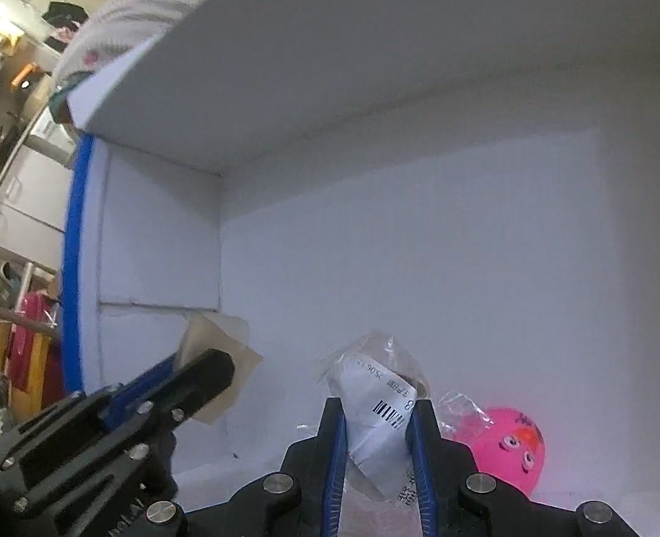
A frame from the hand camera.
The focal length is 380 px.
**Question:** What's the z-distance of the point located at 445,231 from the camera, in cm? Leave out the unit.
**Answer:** 18.0

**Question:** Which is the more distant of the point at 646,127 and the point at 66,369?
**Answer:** point at 66,369

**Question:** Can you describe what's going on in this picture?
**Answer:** A black gripper with blue-lined fingers is holding a clear plastic package with a white printed label inside a white, box-like enclosure. A pink round object with googly-looking eyes sits to the right, and another black gripper-like device reaches in from the left. Beyond the enclosure's blue edge, a cluttered room is partly visible.

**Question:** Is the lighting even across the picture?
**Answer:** No, the white enclosure is dimly lit with soft shadows, while the room at the upper left has a brighter spot.

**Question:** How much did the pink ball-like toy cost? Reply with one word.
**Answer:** Unknown

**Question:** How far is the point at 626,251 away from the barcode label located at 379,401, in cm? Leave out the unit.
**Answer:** 12.4

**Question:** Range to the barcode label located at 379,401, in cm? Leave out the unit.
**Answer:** 11.3

